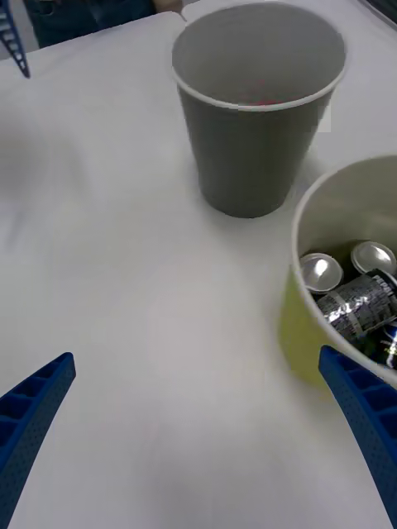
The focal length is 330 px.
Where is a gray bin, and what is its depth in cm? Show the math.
Position in the image: (248, 158)
Endpoints: (173, 69), (314, 134)
Span in pixels = √((314 - 173)² + (134 - 69)²) = 155 px
True span ≈ 18.7 cm
Depth = focal length × true span / span in pixels = 330 × 18.7 / 155 = 39.8 cm
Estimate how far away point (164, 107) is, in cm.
67.0
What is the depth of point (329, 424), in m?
0.40
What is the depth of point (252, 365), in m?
0.43
